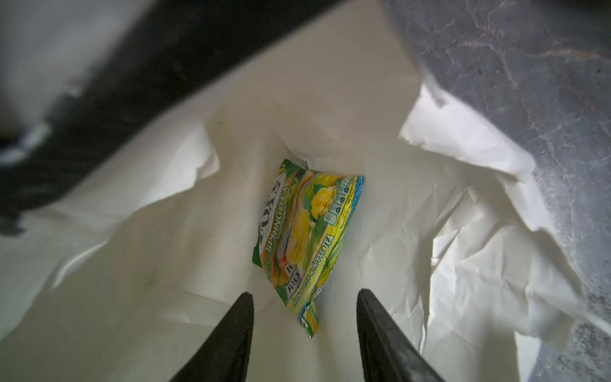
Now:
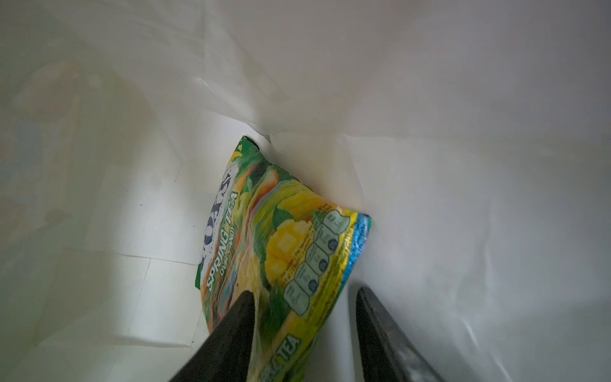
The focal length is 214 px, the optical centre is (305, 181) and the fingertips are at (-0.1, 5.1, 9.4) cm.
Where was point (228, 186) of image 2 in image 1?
[279, 186]
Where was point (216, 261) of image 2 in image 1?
[273, 233]
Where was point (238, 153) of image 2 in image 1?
[282, 169]
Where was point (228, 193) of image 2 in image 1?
[281, 189]
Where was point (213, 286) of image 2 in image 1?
[271, 248]
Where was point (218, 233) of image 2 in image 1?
[274, 215]
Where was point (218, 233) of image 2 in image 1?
[273, 216]
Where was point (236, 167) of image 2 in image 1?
[284, 175]
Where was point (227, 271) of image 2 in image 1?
[282, 233]
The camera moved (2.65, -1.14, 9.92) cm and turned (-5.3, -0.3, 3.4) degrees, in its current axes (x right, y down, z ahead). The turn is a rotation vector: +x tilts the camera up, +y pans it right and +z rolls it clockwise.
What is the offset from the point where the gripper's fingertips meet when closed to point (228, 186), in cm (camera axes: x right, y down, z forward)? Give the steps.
Same point in image 1: (279, 186)
Lens distortion: small
Without the rotation = (279, 186) rotated by (5.3, 0.3, -3.4) degrees = (280, 168)
Shift in x = 280 - 228 = 52 px
Pixels from centre = 280 - 305 = -25 px
Depth = (focal length * move right - pixels from centre * move ahead) / shift = (214 * 2.65 - (-25) * 9.92) / 52 = (567.1 - (-248)) / 52 = 815.1 / 52 = 15.7 cm
Right of the camera = (x - centre x) * depth / focal length = (228 - 305) * 15.7 / 214 = -5.6 cm
Down from the camera = (y - centre y) * depth / focal length = (186 - 181) * 15.7 / 214 = 0.4 cm
Offset = (right, down, depth) - fingertips = (-5.6, 0.4, 15.7) - (-0.1, 5.1, 9.4) = (-5.5, -4.7, 6.3) cm
Between the fingers? no
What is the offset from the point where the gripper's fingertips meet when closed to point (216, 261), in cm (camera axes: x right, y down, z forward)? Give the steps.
Same point in image 1: (273, 233)
Lens distortion: small
Without the rotation = (273, 233) rotated by (5.3, 0.3, -3.4) degrees = (277, 214)
Shift in x = 277 - 216 = 61 px
Pixels from centre = 277 - 305 = -28 px
Depth = (focal length * move right - pixels from centre * move ahead) / shift = (214 * 2.65 - (-28) * 9.92) / 61 = (567.1 - (-277.76)) / 61 = 844.86 / 61 = 13.9 cm
Right of the camera ≈ -5.8 cm
Down from the camera ≈ 4.9 cm
Offset = (right, down, depth) - fingertips = (-5.8, 4.9, 13.9) - (-0.1, 5.1, 9.4) = (-5.7, -0.2, 4.5) cm
Between the fingers? no
